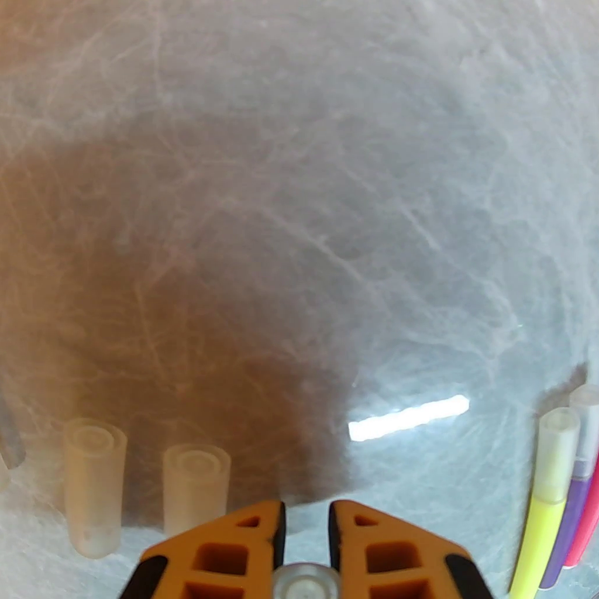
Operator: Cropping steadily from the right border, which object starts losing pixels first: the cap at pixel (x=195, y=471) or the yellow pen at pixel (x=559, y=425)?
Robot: the yellow pen
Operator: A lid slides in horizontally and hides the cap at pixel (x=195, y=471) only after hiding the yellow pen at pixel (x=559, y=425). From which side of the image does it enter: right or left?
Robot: right
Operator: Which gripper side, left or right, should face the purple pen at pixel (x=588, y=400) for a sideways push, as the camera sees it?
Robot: right
